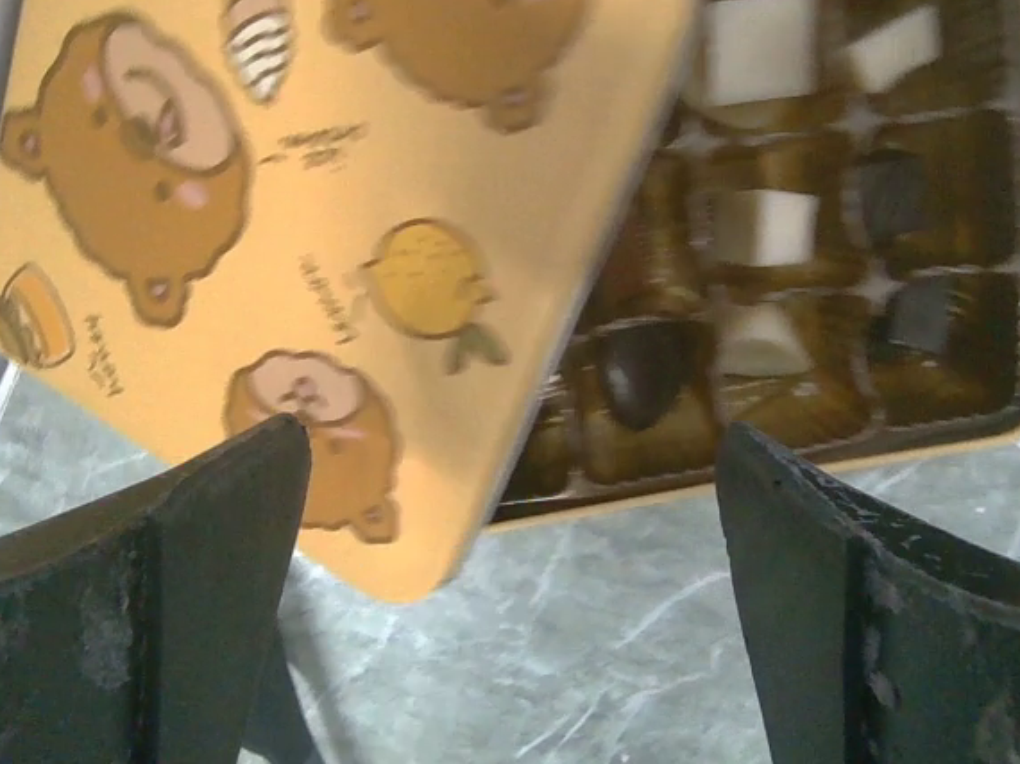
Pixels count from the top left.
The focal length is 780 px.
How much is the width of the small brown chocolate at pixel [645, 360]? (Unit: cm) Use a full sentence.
The true width of the small brown chocolate at pixel [645, 360] is 2.6cm.

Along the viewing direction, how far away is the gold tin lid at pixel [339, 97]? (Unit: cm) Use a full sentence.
The distance from the camera to the gold tin lid at pixel [339, 97] is 18.6cm.

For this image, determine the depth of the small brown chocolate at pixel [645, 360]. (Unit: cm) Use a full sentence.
Relative to the camera, the small brown chocolate at pixel [645, 360] sits at a depth of 21.2cm.

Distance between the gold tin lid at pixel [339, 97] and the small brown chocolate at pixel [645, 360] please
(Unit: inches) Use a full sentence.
The distance separating the gold tin lid at pixel [339, 97] and the small brown chocolate at pixel [645, 360] is roughly 4.1in.

